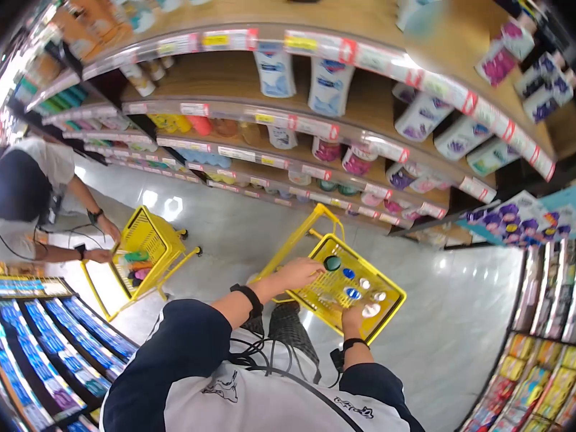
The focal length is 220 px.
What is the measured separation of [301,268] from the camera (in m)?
0.518

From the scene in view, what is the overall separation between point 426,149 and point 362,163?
19.7cm

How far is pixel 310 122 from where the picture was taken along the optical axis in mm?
447

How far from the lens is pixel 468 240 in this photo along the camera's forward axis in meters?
0.895

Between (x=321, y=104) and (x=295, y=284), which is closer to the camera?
(x=321, y=104)

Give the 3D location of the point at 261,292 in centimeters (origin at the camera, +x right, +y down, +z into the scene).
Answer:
(-5.5, 15.6, 43.5)

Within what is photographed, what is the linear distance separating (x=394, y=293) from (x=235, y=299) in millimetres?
729

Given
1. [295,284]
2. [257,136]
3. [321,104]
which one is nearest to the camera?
[321,104]

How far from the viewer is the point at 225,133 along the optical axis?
2.238ft

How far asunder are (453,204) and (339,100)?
2.013 feet

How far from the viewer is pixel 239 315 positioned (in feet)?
1.240

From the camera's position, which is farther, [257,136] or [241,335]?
[257,136]

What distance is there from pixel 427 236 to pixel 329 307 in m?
0.737

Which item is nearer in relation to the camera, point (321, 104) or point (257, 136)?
point (321, 104)

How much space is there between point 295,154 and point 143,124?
602 mm

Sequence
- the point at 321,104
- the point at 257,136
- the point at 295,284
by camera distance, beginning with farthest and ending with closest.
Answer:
the point at 257,136 → the point at 295,284 → the point at 321,104

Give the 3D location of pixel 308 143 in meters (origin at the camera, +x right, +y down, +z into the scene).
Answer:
(0.065, -0.236, 0.691)

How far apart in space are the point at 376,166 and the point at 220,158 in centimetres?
63.6

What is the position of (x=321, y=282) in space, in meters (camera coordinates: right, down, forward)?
(0.160, 0.320, 1.023)

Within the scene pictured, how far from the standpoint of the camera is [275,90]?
429 millimetres

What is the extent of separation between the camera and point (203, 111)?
1.626 ft

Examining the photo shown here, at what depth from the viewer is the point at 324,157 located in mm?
666

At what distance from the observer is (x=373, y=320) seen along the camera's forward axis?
826 millimetres
